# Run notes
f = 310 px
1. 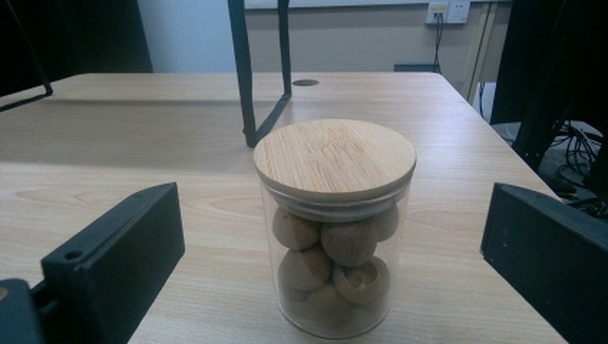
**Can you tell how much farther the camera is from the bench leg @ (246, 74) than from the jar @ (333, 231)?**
15.8 centimeters

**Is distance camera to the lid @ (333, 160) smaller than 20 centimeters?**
yes

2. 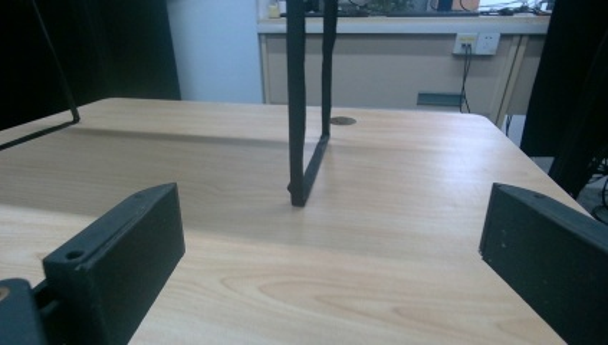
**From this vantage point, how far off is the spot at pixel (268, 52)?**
158.5 centimeters

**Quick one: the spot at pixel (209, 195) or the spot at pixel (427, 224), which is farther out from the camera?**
the spot at pixel (209, 195)

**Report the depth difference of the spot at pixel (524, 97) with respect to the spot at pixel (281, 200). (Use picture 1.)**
120.6 centimeters

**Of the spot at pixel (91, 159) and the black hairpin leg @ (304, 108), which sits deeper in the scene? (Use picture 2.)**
the spot at pixel (91, 159)

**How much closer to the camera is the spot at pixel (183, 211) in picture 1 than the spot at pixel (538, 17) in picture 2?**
105.9 centimeters

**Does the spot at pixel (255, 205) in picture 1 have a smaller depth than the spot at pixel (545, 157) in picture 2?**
yes

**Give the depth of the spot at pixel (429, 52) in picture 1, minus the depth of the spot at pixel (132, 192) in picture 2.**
119.7 centimeters

